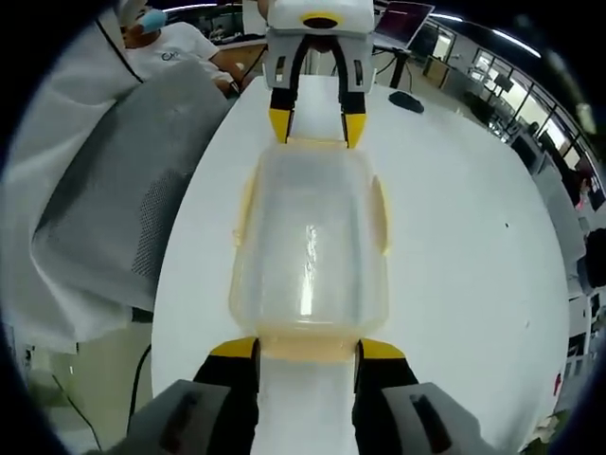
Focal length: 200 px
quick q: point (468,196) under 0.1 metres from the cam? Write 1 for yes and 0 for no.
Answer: 0
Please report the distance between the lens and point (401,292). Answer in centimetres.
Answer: 19.9 centimetres.
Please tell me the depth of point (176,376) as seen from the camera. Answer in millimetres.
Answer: 147 millimetres.
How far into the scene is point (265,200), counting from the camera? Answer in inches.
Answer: 9.4 inches.
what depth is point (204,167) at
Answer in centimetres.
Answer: 26.7 centimetres.
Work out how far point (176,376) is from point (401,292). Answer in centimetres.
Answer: 27.1 centimetres.
